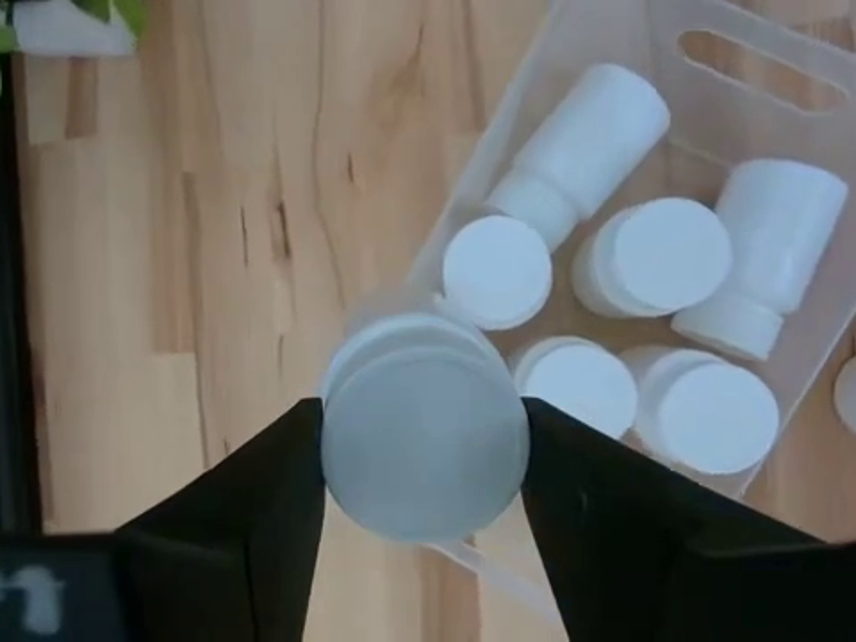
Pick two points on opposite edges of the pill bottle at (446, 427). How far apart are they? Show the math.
True span ≈ 3.4 cm
Edges: (323, 427), (526, 427)
Span in pixels = 526 - 323 = 203 px
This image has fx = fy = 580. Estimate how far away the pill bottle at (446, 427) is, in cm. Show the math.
Distance from the camera = focal length × true span / span in pixels = 580 × 3.4 / 203 = 9.7 cm
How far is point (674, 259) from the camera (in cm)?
18.3
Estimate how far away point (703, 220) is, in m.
0.18
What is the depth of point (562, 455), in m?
0.09
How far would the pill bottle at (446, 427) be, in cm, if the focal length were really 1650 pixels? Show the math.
Distance from the camera = focal length × true span / span in pixels = 1650 × 3.4 / 203 = 27.6 cm
